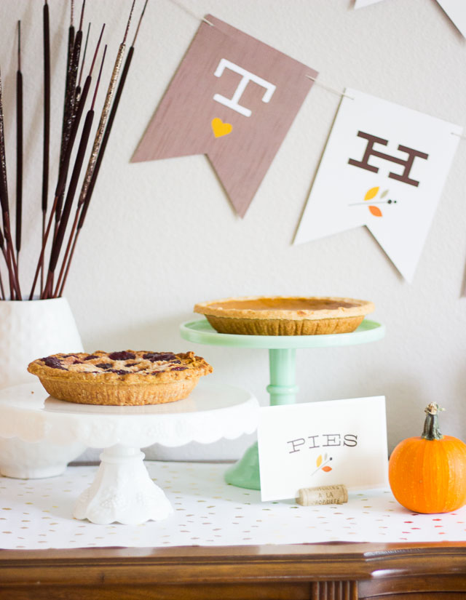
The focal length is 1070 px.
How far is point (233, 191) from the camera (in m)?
1.119
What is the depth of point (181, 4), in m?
1.106
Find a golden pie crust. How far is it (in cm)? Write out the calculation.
Pixel: (119, 376)
Opposite edges: (29, 372), (211, 372)
Apparent size = 211 - 29 = 182 px
Physical size ≈ 15.7 cm
Depth = focal length * physical size / apparent size = 1070 * 15.7 / 182 = 92.3 cm
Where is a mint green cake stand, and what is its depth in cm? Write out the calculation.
Pixel: (277, 372)
Opposite edges: (225, 480), (365, 320)
Apparent size = sqrt((365 - 225)^2 + (480 - 320)^2) = 213 px
Physical size ≈ 20.8 cm
Depth = focal length * physical size / apparent size = 1070 * 20.8 / 213 = 104.5 cm
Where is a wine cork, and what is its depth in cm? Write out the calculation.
Pixel: (322, 495)
Opposite edges: (296, 498), (347, 493)
Apparent size = sqrt((347 - 296)^2 + (498 - 493)^2) = 51 px
Physical size ≈ 4.7 cm
Depth = focal length * physical size / apparent size = 1070 * 4.7 / 51 = 98.6 cm
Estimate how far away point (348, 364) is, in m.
1.144
